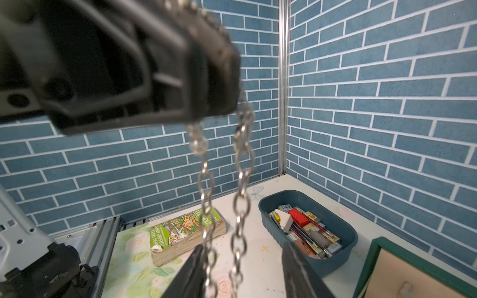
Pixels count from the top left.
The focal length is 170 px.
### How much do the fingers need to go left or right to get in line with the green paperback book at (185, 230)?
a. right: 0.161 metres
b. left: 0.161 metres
b

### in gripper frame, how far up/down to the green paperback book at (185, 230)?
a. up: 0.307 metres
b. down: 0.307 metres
b

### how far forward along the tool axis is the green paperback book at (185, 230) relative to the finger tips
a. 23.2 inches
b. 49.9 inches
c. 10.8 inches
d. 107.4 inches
c

